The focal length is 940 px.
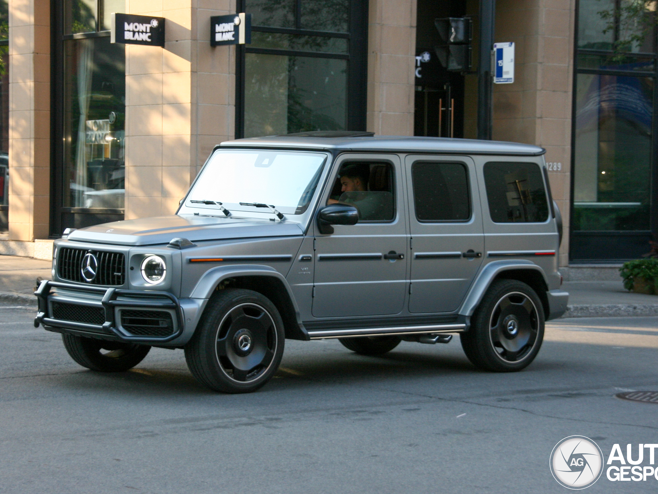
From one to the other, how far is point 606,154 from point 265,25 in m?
7.42

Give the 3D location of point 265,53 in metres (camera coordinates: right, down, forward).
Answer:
(-1.11, -3.37, 16.44)

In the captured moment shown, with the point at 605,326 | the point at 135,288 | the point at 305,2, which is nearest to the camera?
the point at 135,288

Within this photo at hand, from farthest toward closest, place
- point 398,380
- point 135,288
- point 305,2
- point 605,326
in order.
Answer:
point 305,2, point 605,326, point 398,380, point 135,288

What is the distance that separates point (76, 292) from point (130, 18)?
9231 mm

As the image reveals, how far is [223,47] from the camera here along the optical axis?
51.5 feet

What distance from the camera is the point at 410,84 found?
56.6ft

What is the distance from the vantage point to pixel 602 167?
62.1 feet

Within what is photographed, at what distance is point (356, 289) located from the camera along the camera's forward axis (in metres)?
7.70

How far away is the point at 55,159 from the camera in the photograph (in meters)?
18.0

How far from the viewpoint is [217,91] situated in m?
15.7

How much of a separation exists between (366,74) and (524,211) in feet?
28.9

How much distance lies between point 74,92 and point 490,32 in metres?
8.51

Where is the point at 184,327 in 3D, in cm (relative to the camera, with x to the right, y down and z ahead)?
(-102, 57, 666)

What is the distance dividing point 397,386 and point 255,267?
5.54 feet

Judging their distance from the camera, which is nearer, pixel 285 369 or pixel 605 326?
pixel 285 369

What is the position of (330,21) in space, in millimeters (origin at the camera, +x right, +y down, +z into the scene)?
(33, -4028, 16924)

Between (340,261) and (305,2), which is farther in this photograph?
(305,2)

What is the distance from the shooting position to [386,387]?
306 inches

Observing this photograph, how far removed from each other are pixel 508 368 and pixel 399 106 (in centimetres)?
931

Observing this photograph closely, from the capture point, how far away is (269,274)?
23.3ft

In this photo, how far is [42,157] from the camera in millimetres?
17872

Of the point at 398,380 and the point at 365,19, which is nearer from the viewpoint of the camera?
the point at 398,380
